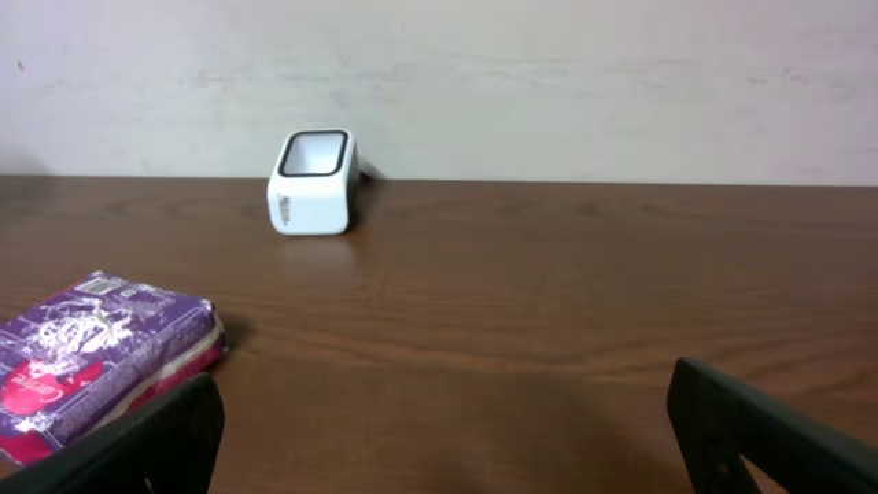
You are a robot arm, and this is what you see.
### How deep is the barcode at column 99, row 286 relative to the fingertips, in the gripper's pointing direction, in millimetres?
217mm.

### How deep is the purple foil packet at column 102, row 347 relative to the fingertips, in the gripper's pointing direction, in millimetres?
148mm.

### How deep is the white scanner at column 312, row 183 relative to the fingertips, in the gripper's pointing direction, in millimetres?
383mm.

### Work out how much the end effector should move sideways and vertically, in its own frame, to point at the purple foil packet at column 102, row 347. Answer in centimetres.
Left: 20.7cm / down: 10.0cm.

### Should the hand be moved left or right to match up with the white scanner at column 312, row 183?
Left.

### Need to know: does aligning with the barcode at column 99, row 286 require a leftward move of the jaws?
Yes.

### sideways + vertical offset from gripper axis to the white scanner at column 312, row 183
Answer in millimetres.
Left: 133mm / down: 65mm.

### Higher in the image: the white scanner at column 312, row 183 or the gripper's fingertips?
The white scanner at column 312, row 183.

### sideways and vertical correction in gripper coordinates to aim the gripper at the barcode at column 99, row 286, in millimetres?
Left: 256mm / down: 96mm.

